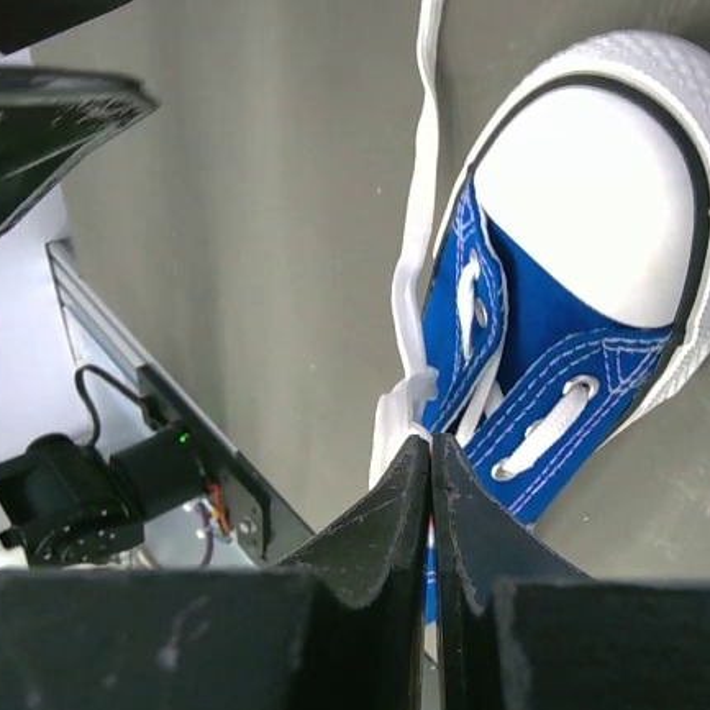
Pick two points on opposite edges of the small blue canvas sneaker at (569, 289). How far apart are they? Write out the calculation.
Real size ~ 14.2 cm
Endpoints: (536, 520), (607, 35)
Size in pixels = sqrt((607 - 536)**2 + (520 - 35)**2) = 490 px
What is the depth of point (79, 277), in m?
0.639
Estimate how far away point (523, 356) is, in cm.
18.9
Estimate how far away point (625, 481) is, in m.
0.232
